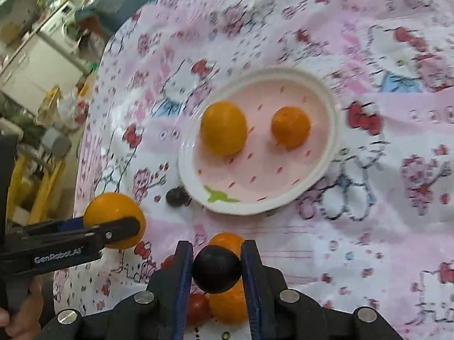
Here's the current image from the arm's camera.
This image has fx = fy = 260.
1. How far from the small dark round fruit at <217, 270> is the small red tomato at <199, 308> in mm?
Roughly 143 mm.
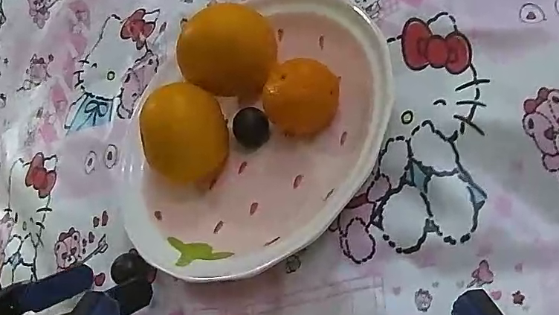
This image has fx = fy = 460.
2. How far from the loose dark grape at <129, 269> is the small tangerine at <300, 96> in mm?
Roughly 157 mm.
